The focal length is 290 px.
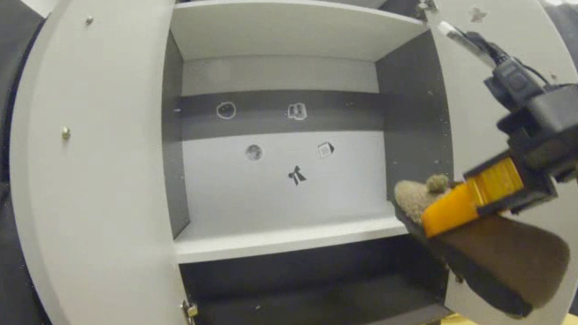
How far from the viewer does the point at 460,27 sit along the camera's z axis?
16.26 inches

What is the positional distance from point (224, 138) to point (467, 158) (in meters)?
0.49

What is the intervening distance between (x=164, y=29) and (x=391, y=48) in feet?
1.68

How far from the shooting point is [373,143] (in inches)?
27.09

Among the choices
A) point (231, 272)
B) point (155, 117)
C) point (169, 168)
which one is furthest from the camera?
point (231, 272)

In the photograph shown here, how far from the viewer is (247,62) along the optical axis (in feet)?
2.10

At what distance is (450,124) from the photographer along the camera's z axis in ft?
1.55

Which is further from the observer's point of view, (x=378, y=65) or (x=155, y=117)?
(x=378, y=65)

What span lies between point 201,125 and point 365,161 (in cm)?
39.7

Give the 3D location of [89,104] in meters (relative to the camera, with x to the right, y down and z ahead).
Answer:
(-0.145, -0.058, 0.167)

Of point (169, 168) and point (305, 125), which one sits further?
point (305, 125)

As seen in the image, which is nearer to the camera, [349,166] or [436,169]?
[436,169]

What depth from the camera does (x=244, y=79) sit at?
638 millimetres

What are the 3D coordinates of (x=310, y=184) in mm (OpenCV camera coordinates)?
(50, 56, 649)

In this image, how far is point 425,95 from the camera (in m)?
0.54

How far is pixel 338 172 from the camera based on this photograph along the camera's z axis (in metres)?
0.67

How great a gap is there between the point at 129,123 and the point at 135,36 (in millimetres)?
116

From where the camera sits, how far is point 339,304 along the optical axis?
473mm

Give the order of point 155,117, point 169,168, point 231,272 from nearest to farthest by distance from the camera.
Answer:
point 155,117 < point 169,168 < point 231,272

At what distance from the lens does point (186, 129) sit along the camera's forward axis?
59.8cm

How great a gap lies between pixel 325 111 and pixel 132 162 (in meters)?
0.49

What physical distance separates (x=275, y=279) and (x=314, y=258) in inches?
4.28

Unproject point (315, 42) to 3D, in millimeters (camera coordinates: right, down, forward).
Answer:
(58, -325, 610)
